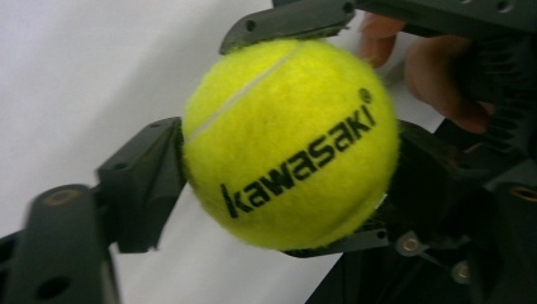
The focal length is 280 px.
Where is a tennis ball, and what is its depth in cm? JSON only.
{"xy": [291, 142], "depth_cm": 7.6}
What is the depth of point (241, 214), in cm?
8.3
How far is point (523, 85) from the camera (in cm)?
8.8
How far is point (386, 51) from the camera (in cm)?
15.6
